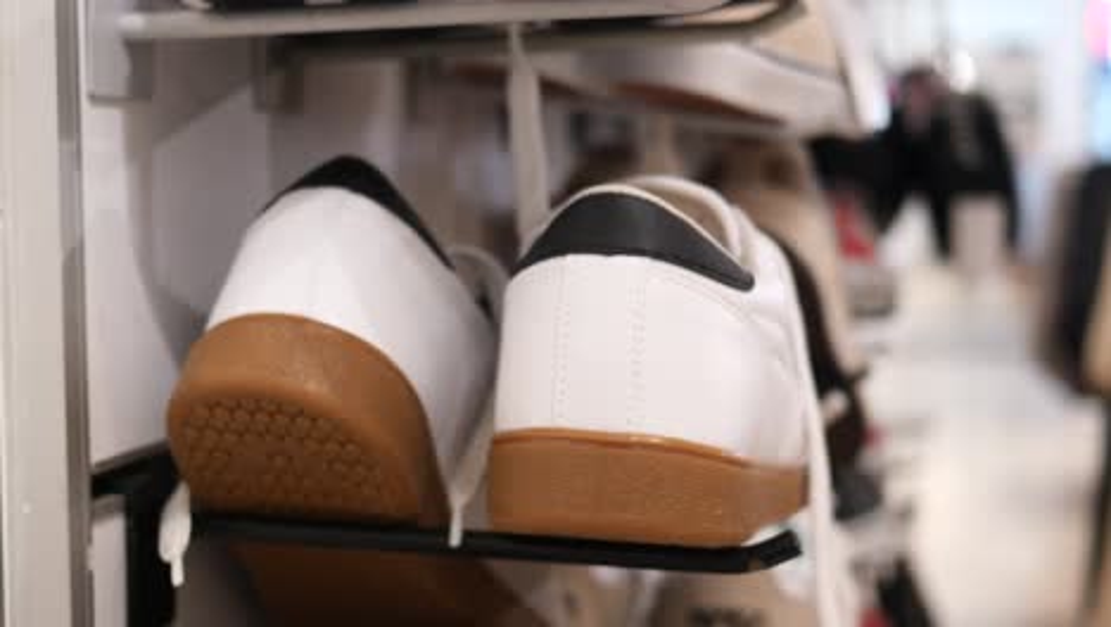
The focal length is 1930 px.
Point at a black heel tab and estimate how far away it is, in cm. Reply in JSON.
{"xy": [635, 238], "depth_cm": 48.3}
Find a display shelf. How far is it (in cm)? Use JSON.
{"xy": [504, 547], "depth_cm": 48.7}
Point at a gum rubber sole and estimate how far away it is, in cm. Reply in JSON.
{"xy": [635, 490], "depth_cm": 46.7}
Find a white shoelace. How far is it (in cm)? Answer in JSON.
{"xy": [485, 426], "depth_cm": 53.1}
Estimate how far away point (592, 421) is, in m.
0.469
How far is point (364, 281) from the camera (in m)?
0.496
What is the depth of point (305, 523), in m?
0.495
